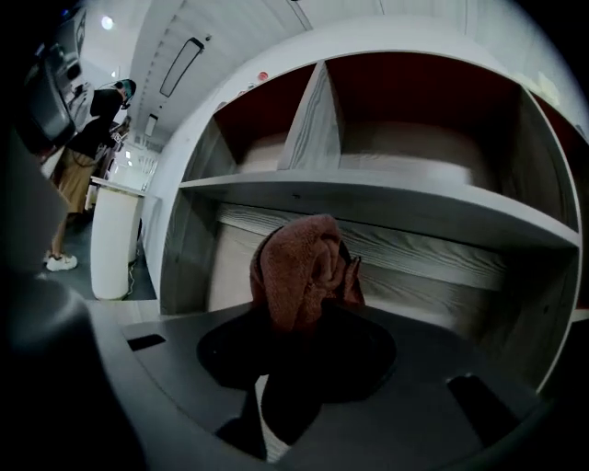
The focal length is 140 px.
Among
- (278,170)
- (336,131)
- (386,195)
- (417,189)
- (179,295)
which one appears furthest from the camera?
(179,295)

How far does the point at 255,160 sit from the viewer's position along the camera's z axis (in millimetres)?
344

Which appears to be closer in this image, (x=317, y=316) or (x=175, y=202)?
(x=317, y=316)

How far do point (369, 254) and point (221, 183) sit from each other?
0.22 m

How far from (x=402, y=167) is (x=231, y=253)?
0.39 meters

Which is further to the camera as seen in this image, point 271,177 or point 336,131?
point 336,131

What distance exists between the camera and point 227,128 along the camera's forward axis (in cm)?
31.9

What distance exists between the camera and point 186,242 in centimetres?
30.0

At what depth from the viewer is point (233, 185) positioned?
0.16 meters

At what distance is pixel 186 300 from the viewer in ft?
1.02

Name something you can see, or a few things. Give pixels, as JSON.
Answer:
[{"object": "standing person", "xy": [87, 156]}]

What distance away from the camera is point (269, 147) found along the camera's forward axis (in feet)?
1.07

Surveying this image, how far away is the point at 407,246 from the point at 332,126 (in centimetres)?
20.6

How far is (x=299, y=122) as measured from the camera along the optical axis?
0.12 m

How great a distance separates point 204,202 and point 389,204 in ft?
1.30

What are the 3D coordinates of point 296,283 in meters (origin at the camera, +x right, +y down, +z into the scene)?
(0.000, 0.029, 0.077)

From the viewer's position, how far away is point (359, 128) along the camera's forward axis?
0.727 ft

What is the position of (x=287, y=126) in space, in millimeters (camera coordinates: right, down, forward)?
(-22, -260, 291)
